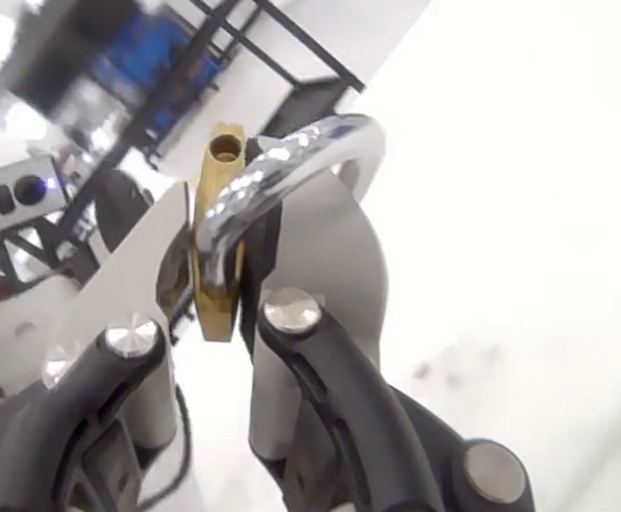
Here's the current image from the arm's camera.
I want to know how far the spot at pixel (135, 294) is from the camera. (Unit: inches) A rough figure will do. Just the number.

4

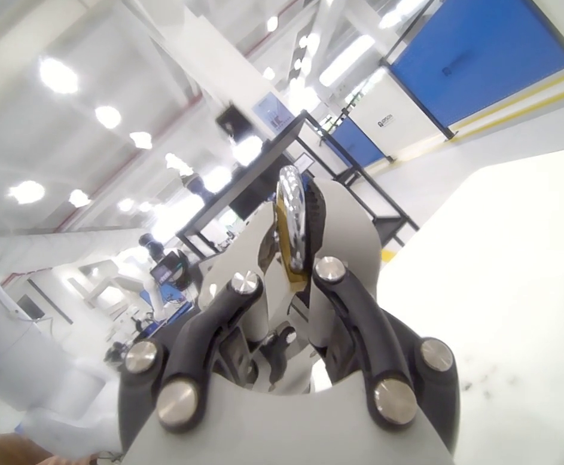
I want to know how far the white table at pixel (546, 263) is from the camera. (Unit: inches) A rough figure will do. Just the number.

12

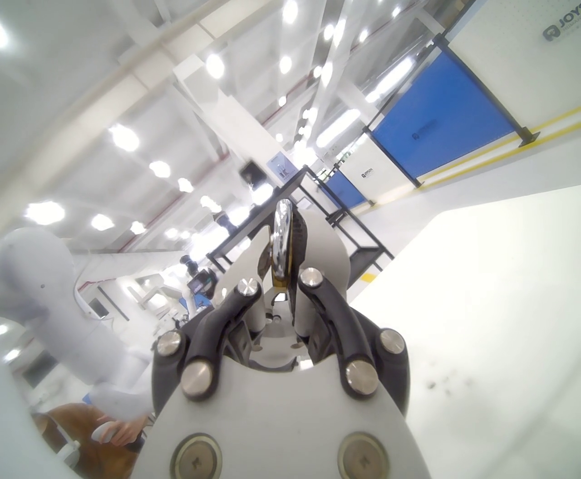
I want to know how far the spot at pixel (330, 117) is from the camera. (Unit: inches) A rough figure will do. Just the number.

202

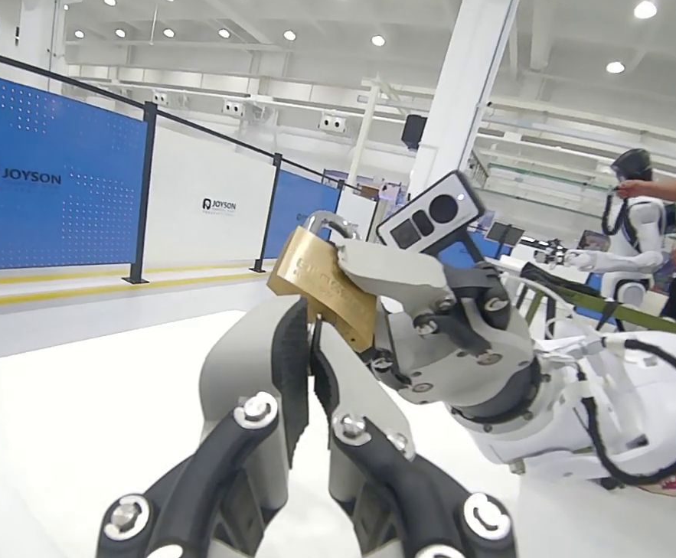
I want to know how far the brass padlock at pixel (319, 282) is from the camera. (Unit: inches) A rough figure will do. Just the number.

5

